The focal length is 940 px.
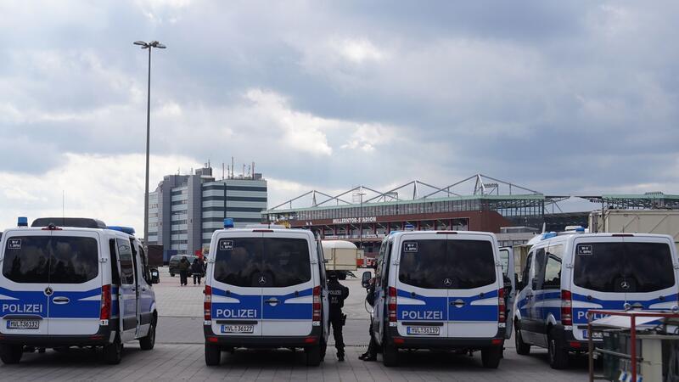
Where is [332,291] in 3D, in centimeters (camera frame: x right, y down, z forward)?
(-13, 186, 1733)

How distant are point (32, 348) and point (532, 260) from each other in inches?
375

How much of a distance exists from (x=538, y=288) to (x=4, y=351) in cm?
941

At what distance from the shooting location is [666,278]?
15.4 m

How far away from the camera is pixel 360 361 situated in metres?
17.6

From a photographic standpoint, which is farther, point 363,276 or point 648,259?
point 363,276

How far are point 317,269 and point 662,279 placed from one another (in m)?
5.69

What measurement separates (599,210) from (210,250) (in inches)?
630

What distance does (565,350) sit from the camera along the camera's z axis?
15594 millimetres

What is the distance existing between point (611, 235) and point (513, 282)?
3.98m

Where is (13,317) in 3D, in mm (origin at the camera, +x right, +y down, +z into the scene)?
(-5216, 2028, 14961)

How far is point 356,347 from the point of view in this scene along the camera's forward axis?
20.8 metres

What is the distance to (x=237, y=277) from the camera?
15.5 metres

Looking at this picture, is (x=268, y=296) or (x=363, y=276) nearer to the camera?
(x=268, y=296)

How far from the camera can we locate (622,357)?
974 cm

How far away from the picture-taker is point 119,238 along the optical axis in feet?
53.0

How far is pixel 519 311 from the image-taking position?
1889 cm

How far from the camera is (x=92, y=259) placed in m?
15.1

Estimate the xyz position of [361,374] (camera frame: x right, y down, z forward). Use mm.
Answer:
(347, 2949, 15023)

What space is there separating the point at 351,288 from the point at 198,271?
9223 millimetres

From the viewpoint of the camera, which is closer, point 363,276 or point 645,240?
point 645,240
